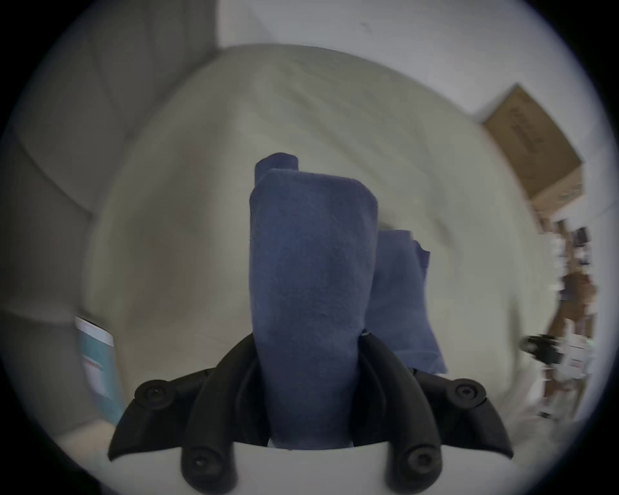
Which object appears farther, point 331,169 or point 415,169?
point 415,169

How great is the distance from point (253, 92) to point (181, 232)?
0.992 ft

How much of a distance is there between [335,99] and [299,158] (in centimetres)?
19.2

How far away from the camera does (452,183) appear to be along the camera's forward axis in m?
0.245

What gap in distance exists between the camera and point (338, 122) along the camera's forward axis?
24.7cm

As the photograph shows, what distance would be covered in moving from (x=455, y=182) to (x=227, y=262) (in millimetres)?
375

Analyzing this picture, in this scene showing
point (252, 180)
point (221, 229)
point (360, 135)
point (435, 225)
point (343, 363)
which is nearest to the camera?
point (343, 363)

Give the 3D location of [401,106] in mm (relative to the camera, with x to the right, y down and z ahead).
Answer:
(216, -335, 311)

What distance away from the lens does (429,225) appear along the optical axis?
21.8 centimetres

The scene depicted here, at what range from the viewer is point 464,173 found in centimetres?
26.5

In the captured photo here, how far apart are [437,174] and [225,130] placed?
0.344 m

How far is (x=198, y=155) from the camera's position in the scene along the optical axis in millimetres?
202

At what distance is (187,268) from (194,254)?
1.7cm

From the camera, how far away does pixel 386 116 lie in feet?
0.914

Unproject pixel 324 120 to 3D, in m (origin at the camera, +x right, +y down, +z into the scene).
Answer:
(0.024, -0.202, 0.245)

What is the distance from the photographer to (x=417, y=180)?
0.756 ft

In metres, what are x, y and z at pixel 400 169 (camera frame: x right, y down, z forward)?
(0.132, -0.115, 0.231)

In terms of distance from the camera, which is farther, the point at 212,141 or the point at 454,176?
the point at 454,176

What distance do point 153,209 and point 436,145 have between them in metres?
0.494

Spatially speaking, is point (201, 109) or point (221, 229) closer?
point (221, 229)

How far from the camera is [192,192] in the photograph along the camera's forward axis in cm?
18.5

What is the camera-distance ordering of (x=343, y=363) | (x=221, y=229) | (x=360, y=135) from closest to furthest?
(x=343, y=363)
(x=221, y=229)
(x=360, y=135)

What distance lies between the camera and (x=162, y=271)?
157 millimetres
